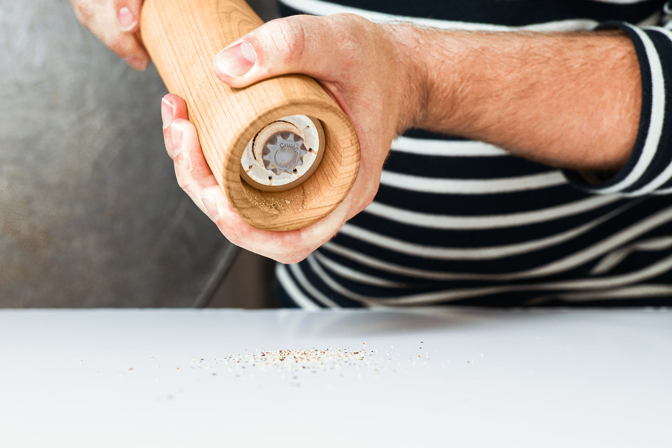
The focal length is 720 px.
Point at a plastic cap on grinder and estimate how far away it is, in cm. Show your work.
Position in the image: (283, 153)
Edges: (245, 181), (321, 126)
Apparent span = sqrt((321 - 245)^2 + (181 - 126)^2) = 94 px
Physical span ≈ 3.7 cm
Depth = focal length * physical span / apparent span = 720 * 3.7 / 94 = 28.3 cm
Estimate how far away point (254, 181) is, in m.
0.287
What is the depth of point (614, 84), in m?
0.361
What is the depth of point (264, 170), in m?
0.285
